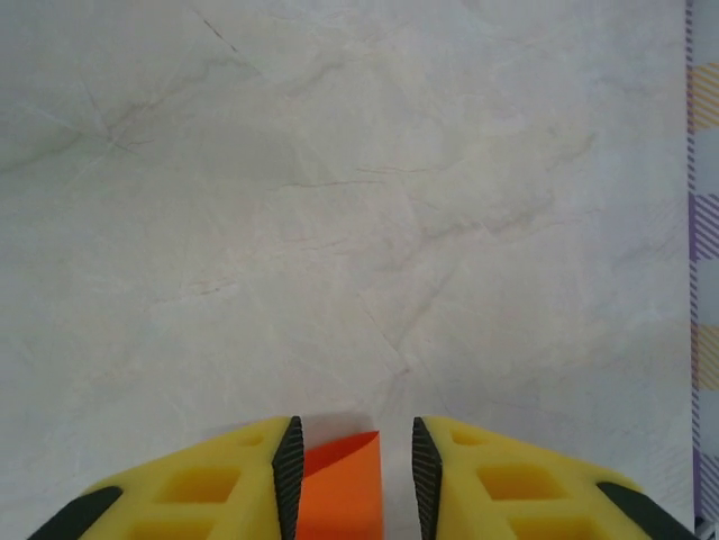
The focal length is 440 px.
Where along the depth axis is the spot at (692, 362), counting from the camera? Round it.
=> Approximately 56 cm.
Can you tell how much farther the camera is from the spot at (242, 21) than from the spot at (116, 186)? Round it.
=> Approximately 3 cm.
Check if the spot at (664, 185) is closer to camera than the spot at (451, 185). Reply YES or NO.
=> NO.
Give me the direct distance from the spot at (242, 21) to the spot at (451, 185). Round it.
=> Approximately 15 cm.
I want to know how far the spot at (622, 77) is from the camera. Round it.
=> Approximately 43 cm.
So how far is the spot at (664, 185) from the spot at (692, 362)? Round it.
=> Approximately 24 cm.
